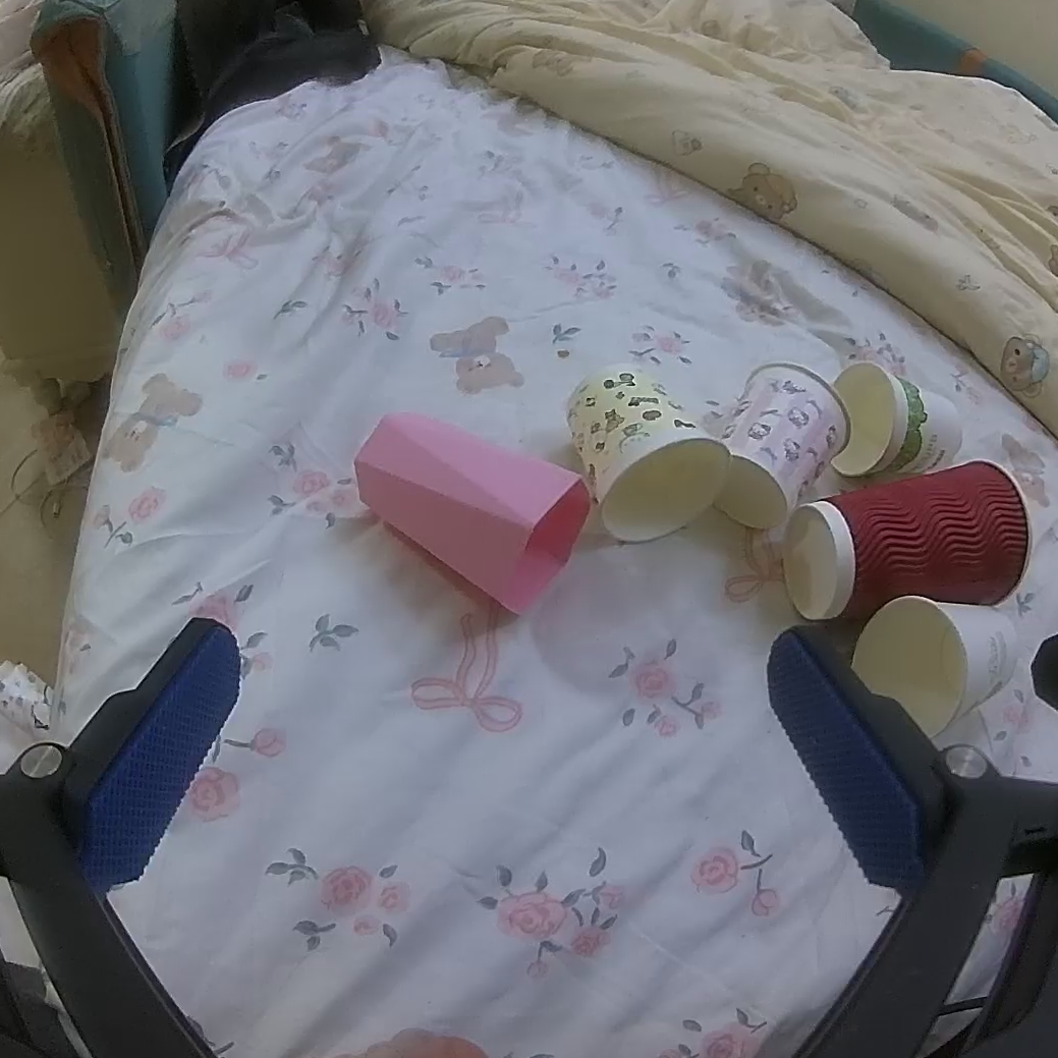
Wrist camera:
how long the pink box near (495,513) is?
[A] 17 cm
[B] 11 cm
B
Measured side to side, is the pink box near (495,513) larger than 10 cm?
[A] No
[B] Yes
A
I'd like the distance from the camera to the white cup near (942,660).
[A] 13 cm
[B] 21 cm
B
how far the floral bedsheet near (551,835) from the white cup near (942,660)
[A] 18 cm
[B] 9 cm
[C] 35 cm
A
